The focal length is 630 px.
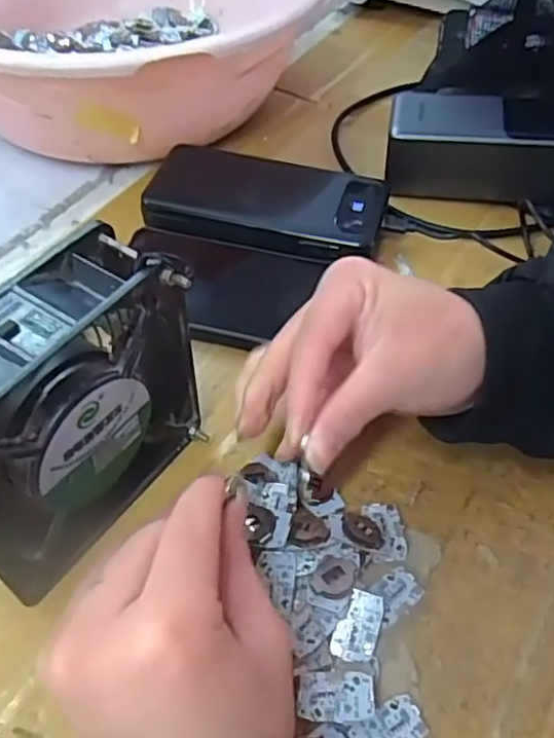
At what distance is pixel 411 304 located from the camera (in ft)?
0.882

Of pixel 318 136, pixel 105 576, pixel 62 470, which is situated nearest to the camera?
pixel 105 576

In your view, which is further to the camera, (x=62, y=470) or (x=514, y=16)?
(x=514, y=16)

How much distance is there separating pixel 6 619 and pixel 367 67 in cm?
53.7

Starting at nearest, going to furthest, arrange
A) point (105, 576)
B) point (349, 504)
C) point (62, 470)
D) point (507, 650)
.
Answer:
point (105, 576)
point (62, 470)
point (507, 650)
point (349, 504)

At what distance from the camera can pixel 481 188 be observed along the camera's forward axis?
454 mm

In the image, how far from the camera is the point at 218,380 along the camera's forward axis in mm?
353

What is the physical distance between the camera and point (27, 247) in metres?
0.428

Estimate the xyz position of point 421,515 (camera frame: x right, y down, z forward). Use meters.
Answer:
(0.071, 0.072, 0.304)

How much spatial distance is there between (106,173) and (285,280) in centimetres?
17.3

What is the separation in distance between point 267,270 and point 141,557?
0.243m

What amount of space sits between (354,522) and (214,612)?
4.35 inches

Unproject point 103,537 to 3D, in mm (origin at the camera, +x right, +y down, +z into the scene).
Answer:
(-81, 79, 289)

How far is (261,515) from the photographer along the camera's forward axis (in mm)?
279

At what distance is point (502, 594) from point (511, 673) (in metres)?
0.035

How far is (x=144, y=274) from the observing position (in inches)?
9.18

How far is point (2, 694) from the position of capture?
24.7 cm

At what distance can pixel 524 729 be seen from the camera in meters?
0.244

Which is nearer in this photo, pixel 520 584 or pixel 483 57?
pixel 520 584

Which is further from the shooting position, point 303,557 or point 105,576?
point 303,557

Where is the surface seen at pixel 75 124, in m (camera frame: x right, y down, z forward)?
(-0.130, -0.156, 0.424)

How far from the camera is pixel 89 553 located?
11.13 inches

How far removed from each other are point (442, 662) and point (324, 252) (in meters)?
0.250
